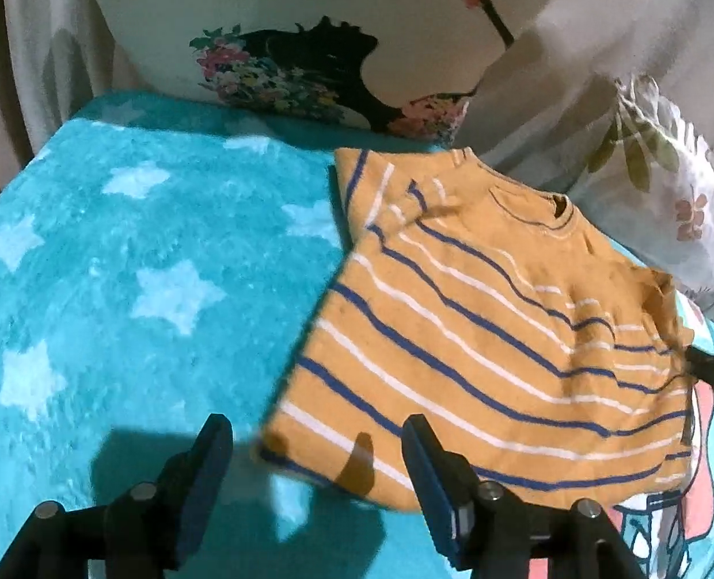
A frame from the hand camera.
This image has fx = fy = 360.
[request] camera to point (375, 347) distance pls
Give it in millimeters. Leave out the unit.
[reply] 171
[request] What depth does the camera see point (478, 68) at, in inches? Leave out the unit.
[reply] 9.2
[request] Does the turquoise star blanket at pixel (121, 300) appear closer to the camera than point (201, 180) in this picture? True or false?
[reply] true
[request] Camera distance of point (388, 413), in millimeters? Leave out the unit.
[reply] 158
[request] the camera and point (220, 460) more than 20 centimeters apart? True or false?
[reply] false
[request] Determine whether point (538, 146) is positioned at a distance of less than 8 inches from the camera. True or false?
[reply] false
